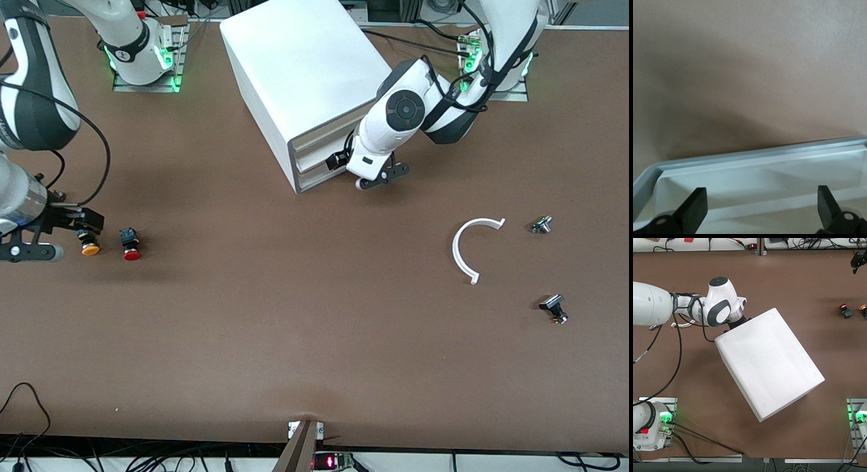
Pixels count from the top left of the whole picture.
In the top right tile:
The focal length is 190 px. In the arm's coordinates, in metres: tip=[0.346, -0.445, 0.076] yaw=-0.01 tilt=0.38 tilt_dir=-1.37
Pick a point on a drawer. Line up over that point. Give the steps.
Drawer: pixel (764, 183)
Spot straight below the gripper: (761, 140)
Offset right in the picture ~ 0.000 m
Offset up in the picture ~ -0.039 m
Picture right, in the arm's axes = (cos(yaw), sin(yaw)) = (cos(-0.01), sin(-0.01)) = (1.000, -0.010)
Picture up, in the arm's axes = (-sin(yaw), cos(yaw)) = (0.010, 1.000)
Move = offset right * picture right + offset up * picture up = 0.000 * (1.000, -0.010) + (-0.039) * (0.010, 1.000) = (0.000, -0.039) m
Target = tip + move = (0.346, -0.445) + (0.000, -0.039) = (0.346, -0.484) m
Length of the move = sqrt(0.000**2 + (-0.039)**2) = 0.039 m
Lined up to begin with (within 0.02 m)? 0.039 >= 0.02, so no
